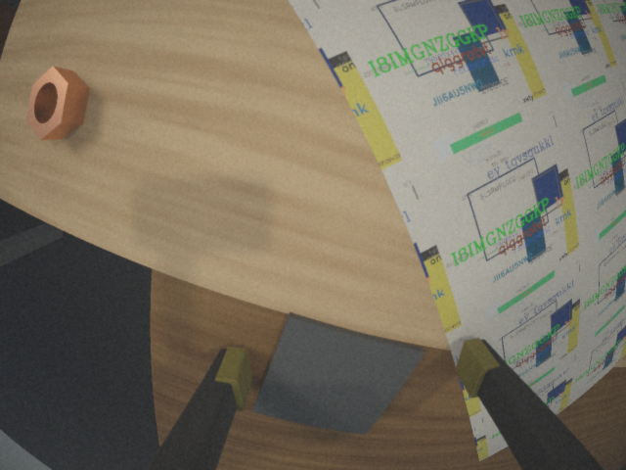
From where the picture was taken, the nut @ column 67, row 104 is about 7 cm away.
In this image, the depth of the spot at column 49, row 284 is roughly 104 cm.
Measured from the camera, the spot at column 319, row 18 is 8 cm away.
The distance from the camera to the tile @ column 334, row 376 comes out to 11 cm.
